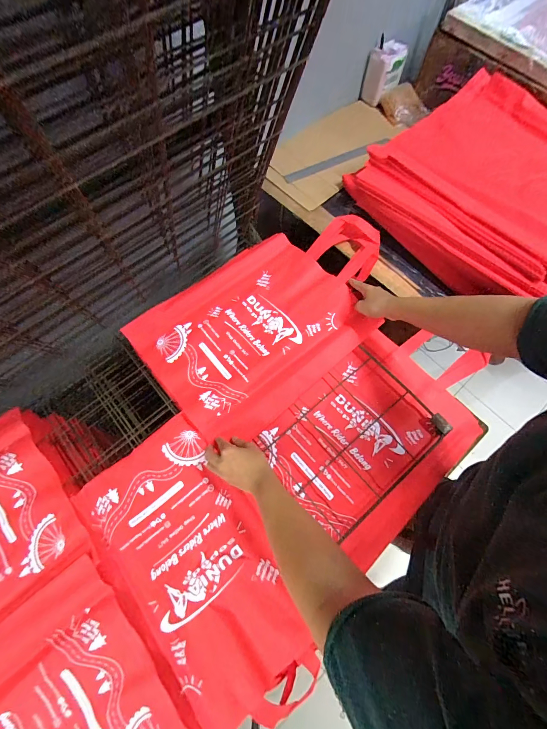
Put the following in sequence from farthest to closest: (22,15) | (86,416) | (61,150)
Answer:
(86,416)
(61,150)
(22,15)

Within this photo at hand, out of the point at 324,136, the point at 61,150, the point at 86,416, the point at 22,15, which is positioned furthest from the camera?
the point at 324,136

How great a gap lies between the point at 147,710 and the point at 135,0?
3.041 feet

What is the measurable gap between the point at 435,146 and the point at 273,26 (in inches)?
22.77

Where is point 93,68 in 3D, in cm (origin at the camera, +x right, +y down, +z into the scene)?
(-23.1, -38.0, 39.0)

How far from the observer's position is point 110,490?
563mm

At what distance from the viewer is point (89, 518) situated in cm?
54.7

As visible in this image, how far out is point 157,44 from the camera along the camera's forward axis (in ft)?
1.190

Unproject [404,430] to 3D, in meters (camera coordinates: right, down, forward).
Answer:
(0.268, 0.134, 0.620)

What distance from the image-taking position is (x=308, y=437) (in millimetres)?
625

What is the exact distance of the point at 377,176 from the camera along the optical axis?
2.244 feet

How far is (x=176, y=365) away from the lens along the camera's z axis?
653 millimetres

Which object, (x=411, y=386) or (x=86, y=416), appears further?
(x=86, y=416)

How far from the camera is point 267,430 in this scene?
62.1cm

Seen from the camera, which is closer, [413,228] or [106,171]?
[106,171]

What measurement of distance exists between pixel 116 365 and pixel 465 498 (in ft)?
2.500

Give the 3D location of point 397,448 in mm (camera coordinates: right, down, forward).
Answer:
(247, 168, 607)

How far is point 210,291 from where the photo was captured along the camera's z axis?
719 mm

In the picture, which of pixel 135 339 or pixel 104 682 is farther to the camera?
pixel 135 339

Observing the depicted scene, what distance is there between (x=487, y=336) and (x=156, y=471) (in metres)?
0.600

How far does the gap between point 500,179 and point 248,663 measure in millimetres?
1061

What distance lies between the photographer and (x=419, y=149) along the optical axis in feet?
2.344

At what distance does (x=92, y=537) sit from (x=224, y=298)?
53.1 centimetres
